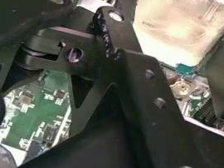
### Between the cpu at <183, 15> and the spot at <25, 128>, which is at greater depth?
the spot at <25, 128>

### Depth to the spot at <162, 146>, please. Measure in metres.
approx. 0.068 m

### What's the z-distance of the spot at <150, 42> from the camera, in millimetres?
approx. 152 mm

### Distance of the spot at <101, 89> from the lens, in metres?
approx. 0.098 m

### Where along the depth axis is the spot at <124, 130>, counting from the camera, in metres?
approx. 0.076 m

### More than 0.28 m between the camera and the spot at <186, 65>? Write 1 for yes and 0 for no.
0

